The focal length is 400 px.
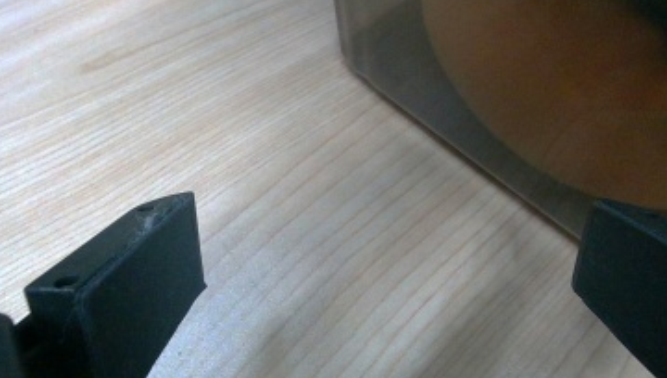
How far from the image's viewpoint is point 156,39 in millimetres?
190

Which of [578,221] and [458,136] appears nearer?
[578,221]

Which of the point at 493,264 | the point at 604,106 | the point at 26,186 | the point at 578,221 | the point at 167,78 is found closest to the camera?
the point at 604,106

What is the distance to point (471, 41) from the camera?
0.325 feet

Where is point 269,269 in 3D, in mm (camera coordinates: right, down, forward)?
(-21, 26, 132)

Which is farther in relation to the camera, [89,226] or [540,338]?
[89,226]

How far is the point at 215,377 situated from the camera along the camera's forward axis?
4.56 inches

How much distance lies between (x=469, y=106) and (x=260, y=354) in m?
0.096

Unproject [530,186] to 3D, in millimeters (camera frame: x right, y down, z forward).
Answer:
(62, -1, 123)

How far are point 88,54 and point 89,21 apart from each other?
0.024 metres

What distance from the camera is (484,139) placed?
13.2 centimetres

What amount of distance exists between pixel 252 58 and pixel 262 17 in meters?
0.028

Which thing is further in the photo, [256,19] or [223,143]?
[256,19]

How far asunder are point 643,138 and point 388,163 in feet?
0.275

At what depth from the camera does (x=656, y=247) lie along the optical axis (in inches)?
2.64

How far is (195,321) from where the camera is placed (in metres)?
0.124

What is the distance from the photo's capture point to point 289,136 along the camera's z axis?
160mm

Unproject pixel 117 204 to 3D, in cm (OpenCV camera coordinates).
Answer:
(-7.7, 0.6, 14.6)

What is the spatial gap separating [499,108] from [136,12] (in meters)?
0.181

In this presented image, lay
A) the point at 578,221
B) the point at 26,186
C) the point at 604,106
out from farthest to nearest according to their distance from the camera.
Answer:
the point at 26,186 → the point at 578,221 → the point at 604,106

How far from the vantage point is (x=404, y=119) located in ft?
0.533

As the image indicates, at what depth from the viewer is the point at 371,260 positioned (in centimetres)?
13.3

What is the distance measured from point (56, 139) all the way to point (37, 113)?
0.018 m
